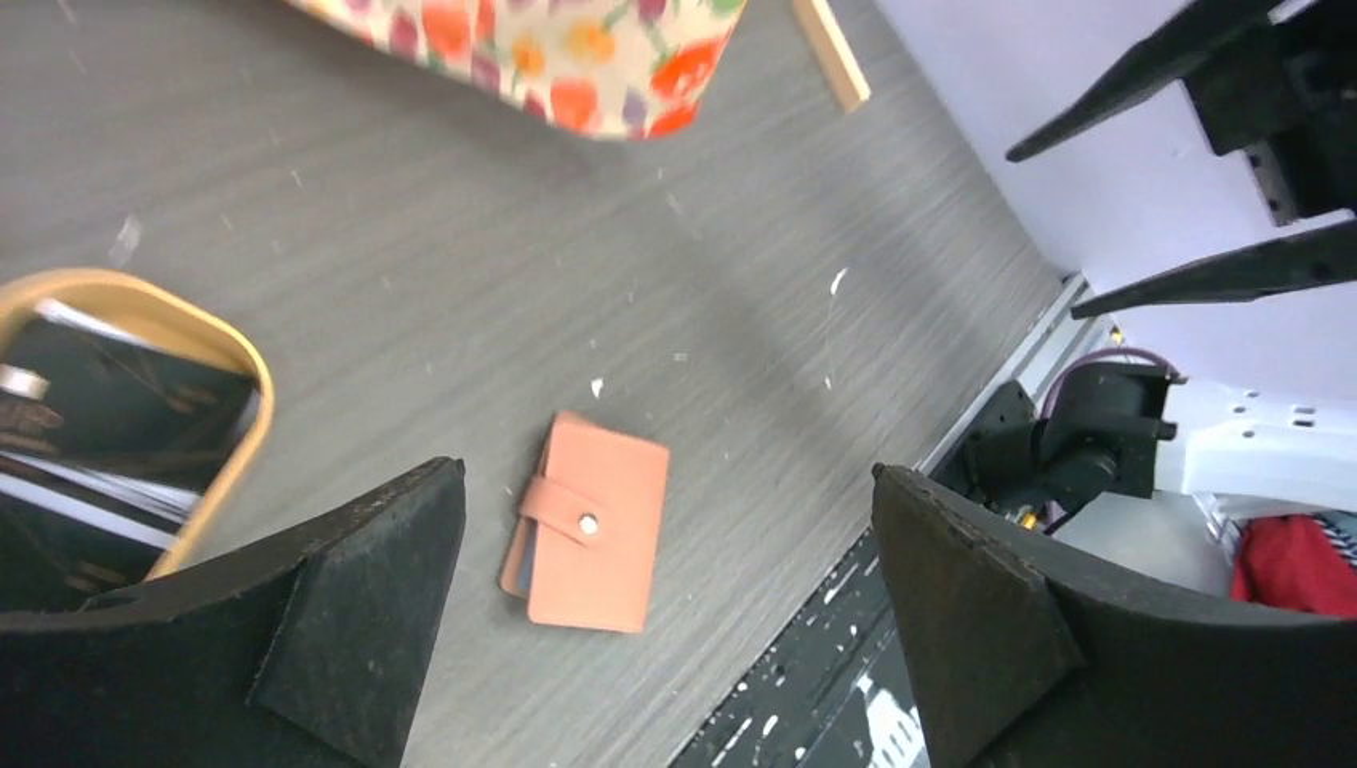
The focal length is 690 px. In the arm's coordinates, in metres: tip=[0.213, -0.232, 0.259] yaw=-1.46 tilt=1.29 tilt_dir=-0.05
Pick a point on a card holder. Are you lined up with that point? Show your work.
Card holder: at (586, 532)
Where the gripper would land if lowered vertically: (445, 580)
Offset right in the image ≈ 0.063 m
Offset up in the image ≈ 0.024 m
Image right, in the arm's axes = (cos(yaw), sin(yaw)) = (cos(-1.46), sin(-1.46)) = (0.111, -0.994)
Image up, in the arm's axes = (-sin(yaw), cos(yaw)) = (0.994, 0.111)
Move = offset right * image right + offset up * image up = 0.063 * (0.111, -0.994) + 0.024 * (0.994, 0.111) = (0.031, -0.060) m
New position = tip + move = (0.213, -0.232) + (0.031, -0.060) = (0.244, -0.292) m
Length of the move = sqrt(0.031^2 + (-0.060)^2) = 0.068 m
Lined up (within 0.02 m)? 0.068 >= 0.02, so no
